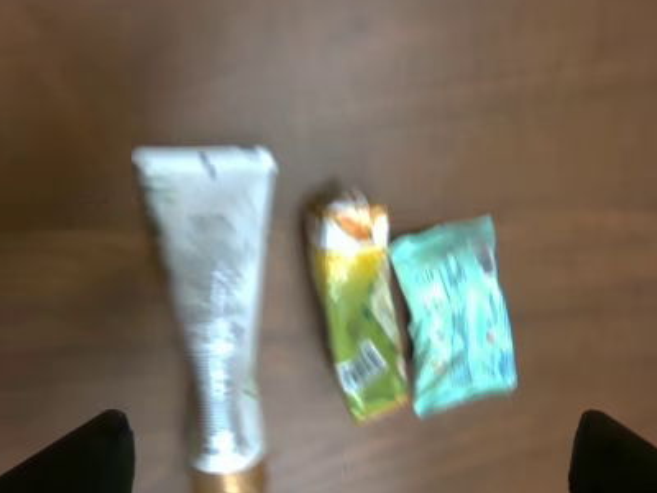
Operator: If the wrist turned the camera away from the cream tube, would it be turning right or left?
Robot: right
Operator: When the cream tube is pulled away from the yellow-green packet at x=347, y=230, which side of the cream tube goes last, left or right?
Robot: right
